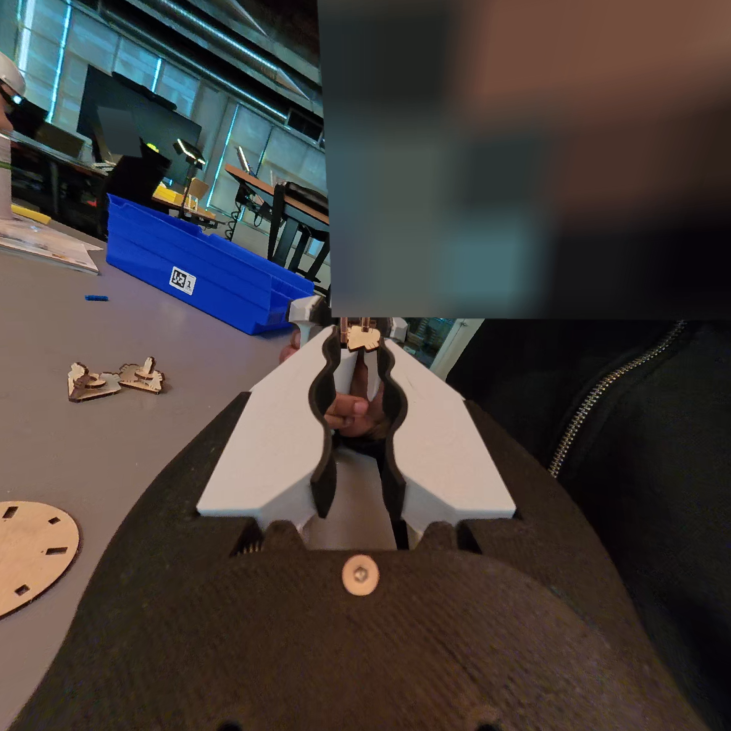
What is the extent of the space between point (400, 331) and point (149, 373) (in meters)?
0.210

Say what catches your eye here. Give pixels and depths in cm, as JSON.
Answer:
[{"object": "grey table", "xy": [118, 435], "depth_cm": 19.8}, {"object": "small wooden assembly", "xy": [362, 339], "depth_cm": 14.3}, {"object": "dark jacket", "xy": [594, 435], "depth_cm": 18.8}]

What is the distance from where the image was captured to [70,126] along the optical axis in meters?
4.978

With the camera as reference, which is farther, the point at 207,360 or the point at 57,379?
the point at 207,360

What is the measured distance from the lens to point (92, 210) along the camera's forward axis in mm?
2067

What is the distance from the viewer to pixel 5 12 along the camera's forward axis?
14.706ft

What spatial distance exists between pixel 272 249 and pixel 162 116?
5.200 m

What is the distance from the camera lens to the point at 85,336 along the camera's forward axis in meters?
0.282

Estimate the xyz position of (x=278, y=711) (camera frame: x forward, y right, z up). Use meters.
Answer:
(0.038, -0.011, -0.042)

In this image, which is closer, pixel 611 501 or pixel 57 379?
pixel 611 501

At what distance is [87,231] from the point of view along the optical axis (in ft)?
6.235

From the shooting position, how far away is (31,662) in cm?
10.1

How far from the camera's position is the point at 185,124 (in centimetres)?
484.5

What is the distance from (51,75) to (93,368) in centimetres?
805.2

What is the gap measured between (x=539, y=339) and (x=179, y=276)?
0.500 m

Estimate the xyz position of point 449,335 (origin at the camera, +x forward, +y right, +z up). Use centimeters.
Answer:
(374.7, 103.5, 36.5)

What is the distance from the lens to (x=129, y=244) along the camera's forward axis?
1.563ft

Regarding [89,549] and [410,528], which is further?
[410,528]
